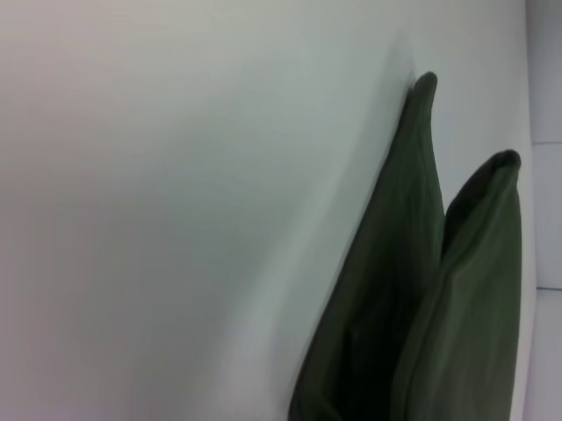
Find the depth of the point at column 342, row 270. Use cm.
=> 22.4
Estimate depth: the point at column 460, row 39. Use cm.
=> 41.0
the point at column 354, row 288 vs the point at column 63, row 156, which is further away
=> point at column 354, row 288
